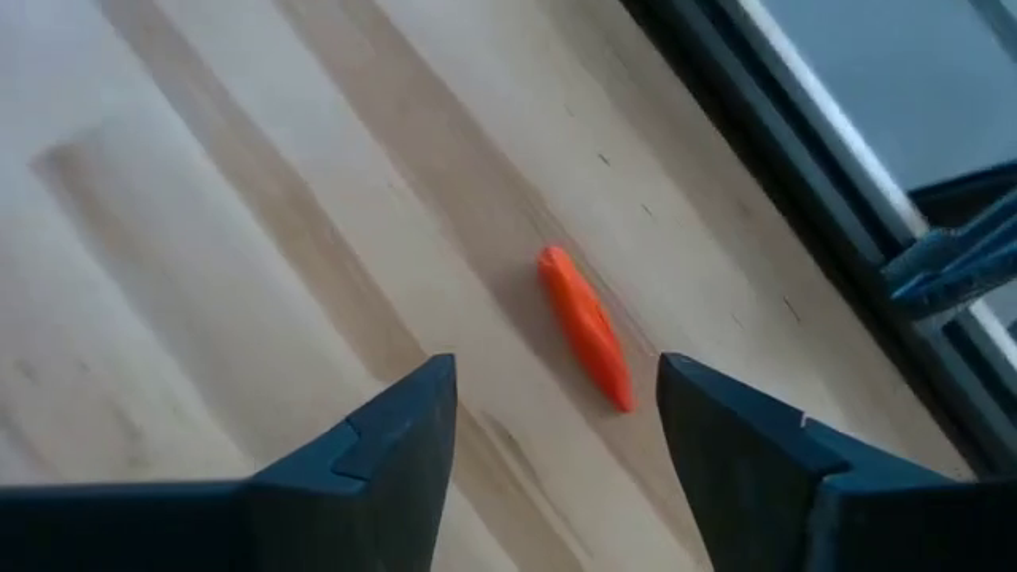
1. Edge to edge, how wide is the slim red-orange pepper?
approx. 14 mm
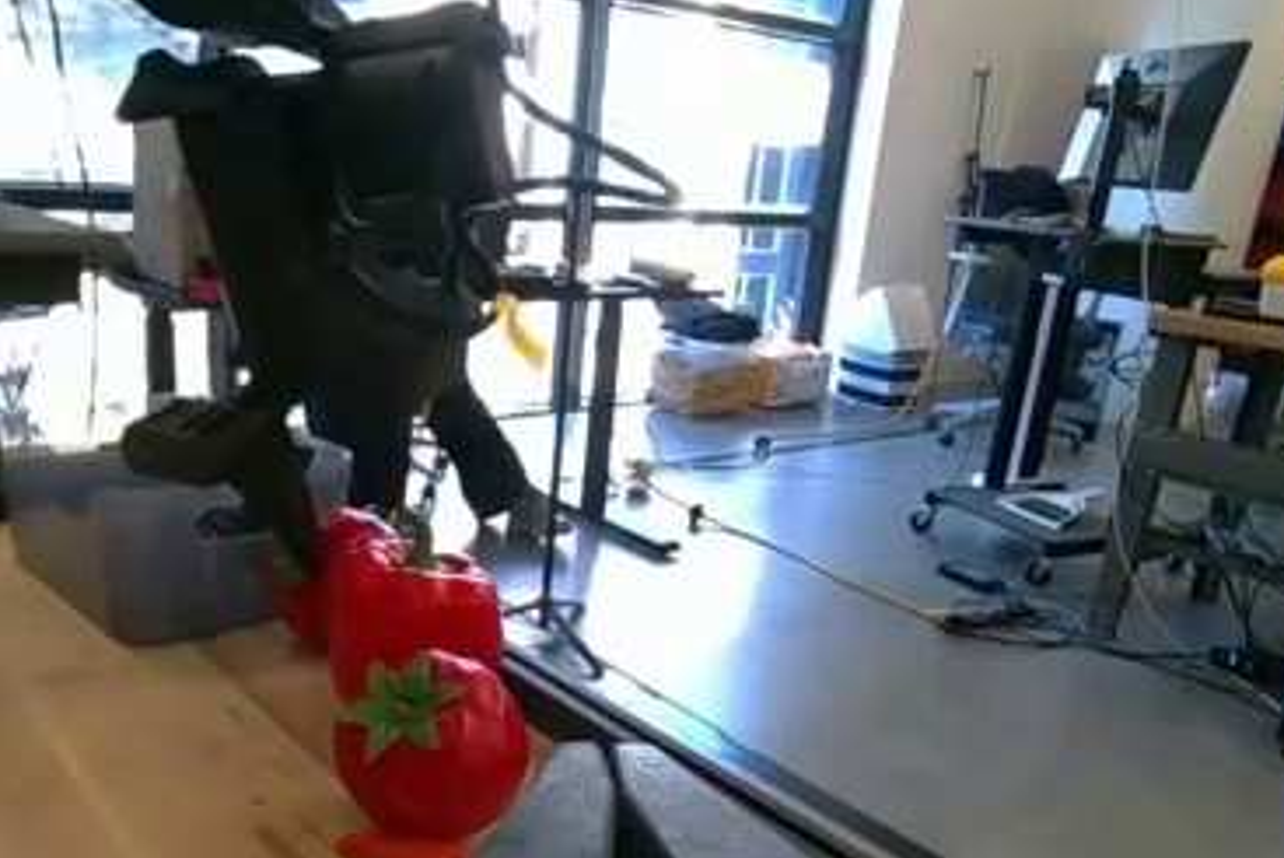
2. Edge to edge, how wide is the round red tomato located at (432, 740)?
approx. 69 mm
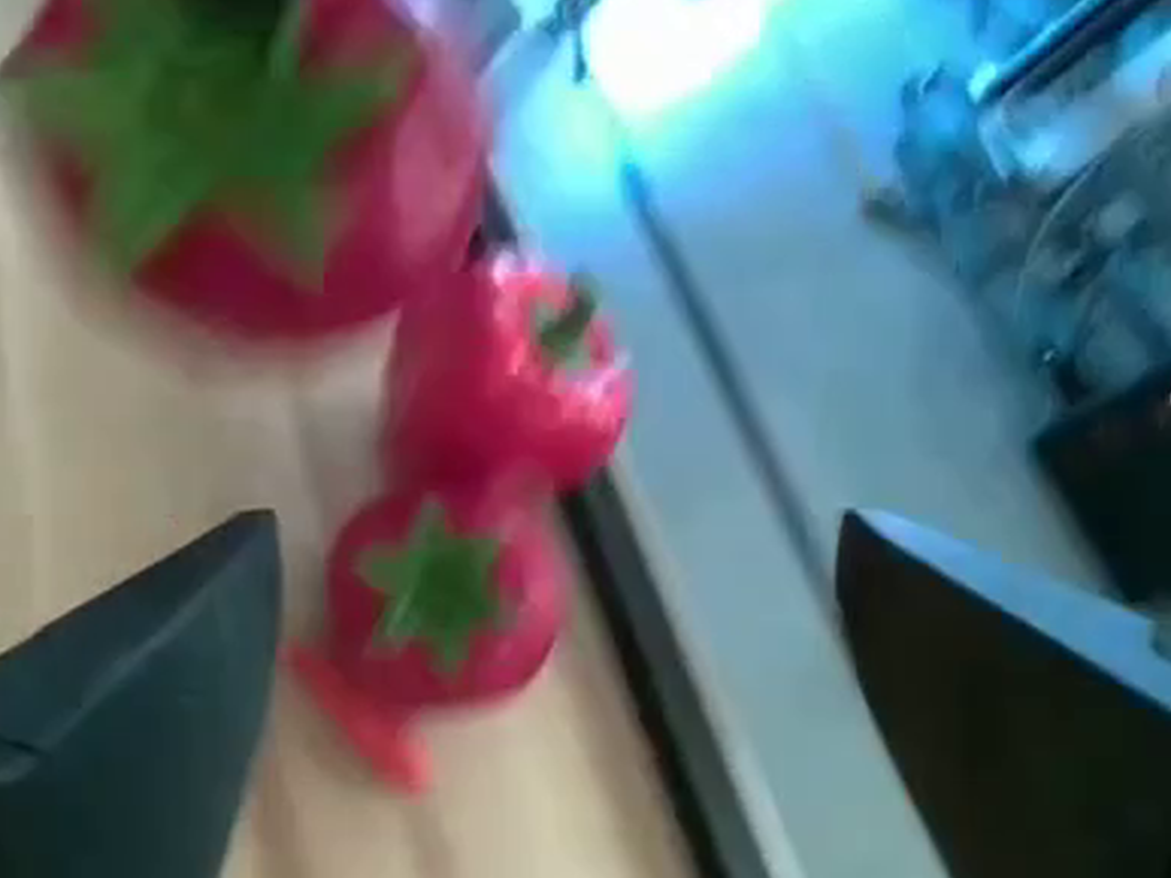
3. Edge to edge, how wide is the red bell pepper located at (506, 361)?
approx. 80 mm
